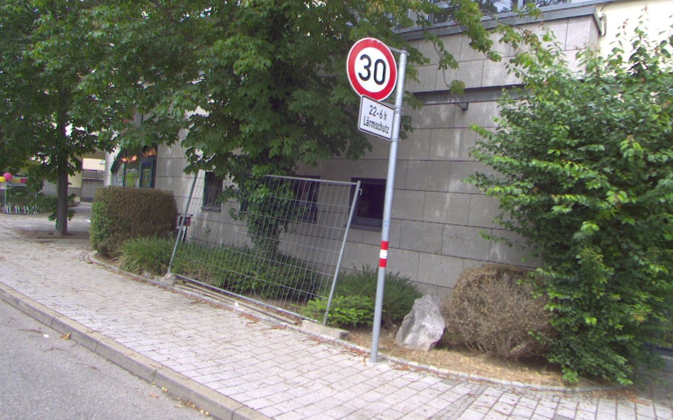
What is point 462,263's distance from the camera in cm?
738

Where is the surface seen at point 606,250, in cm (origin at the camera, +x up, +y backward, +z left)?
(-41, -470, -280)

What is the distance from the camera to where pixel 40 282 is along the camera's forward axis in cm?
713

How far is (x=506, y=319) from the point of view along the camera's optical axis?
16.1 feet

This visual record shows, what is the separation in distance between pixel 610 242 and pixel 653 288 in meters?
0.65

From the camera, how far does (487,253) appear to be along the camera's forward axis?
7140mm

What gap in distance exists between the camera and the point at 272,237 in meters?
7.56

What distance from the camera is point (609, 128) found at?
463 cm

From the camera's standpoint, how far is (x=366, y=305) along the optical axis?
6066 millimetres

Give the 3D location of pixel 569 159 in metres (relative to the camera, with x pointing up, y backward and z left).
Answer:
(0.49, -4.64, -2.37)

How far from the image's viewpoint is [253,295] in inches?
292

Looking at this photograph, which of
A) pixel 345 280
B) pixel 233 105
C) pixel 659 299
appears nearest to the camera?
pixel 659 299

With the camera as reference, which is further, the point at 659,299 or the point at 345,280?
the point at 345,280

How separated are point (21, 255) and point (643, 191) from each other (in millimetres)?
10313

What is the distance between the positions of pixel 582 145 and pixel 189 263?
595cm

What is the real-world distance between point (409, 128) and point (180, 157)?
300 inches

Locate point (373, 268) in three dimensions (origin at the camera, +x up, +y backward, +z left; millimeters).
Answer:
(-1025, -8376, -674)

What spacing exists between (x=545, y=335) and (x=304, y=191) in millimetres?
6869

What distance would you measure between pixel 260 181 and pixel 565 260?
14.9ft

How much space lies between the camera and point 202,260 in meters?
7.70

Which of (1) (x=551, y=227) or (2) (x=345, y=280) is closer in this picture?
(1) (x=551, y=227)

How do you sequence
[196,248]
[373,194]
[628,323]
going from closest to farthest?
[628,323] → [196,248] → [373,194]
